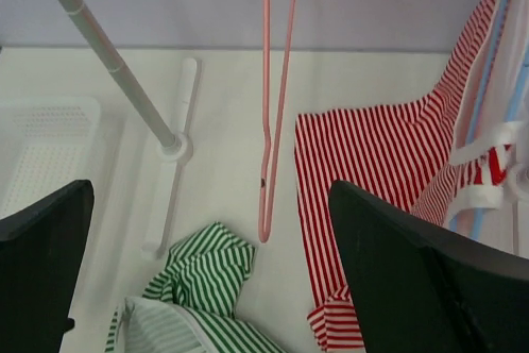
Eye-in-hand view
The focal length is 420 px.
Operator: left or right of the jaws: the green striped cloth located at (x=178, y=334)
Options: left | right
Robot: left
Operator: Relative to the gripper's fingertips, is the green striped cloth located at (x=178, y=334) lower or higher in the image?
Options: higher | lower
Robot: lower
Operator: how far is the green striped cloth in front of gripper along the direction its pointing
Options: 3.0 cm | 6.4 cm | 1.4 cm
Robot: 6.4 cm
